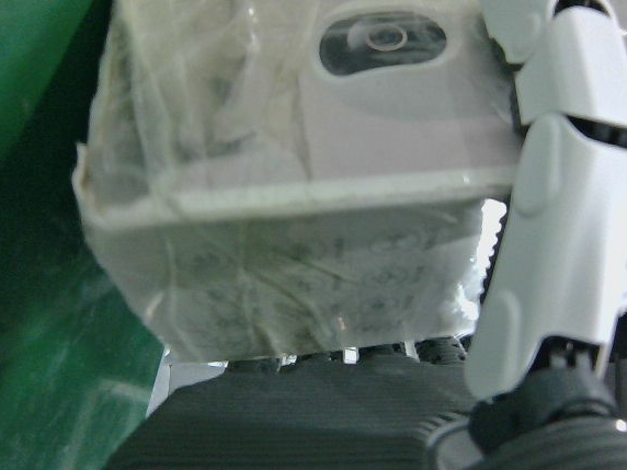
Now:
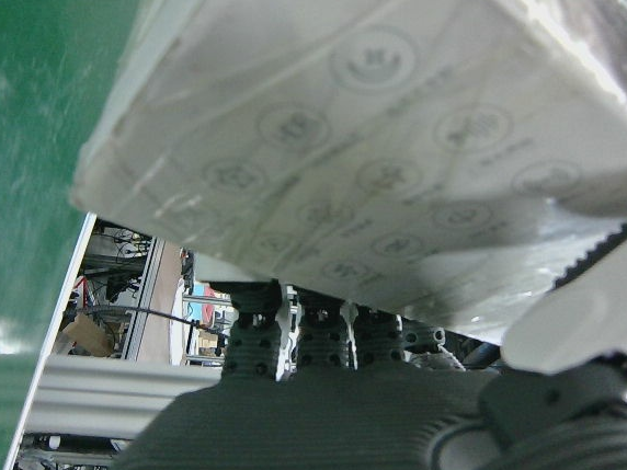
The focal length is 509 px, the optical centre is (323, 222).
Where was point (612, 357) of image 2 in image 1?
on the gripper
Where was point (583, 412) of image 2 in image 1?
on the gripper
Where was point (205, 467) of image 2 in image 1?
on the gripper
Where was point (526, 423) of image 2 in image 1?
on the gripper
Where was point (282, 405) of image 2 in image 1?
on the gripper
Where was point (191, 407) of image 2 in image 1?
on the gripper
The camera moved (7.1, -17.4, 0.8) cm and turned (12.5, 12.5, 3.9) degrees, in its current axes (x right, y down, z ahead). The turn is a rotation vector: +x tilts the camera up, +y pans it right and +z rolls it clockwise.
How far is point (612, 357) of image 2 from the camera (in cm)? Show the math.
Match in image 1: it moves with the camera, so can't triangulate
Depth by eye: about 6.7 cm
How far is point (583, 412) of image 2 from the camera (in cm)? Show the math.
Match in image 1: it moves with the camera, so can't triangulate
Depth by eye: about 6.3 cm
